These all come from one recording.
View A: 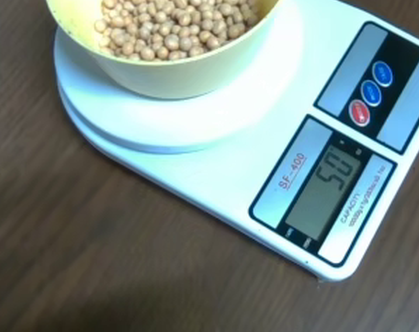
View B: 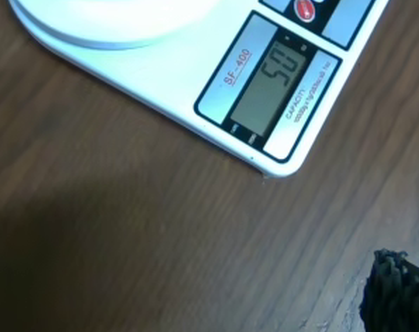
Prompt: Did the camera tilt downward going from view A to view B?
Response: yes

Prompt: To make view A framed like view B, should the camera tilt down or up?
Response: down

